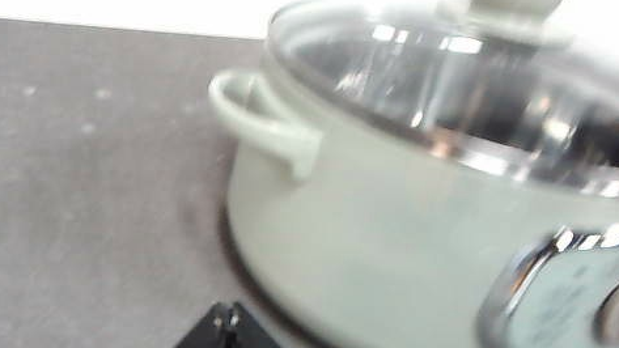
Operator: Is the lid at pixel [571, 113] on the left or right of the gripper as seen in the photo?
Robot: right
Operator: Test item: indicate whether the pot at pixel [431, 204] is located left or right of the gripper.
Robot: right
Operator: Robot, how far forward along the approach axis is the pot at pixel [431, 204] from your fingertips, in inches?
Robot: about 4.5 inches
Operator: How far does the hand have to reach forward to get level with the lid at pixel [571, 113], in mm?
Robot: about 264 millimeters
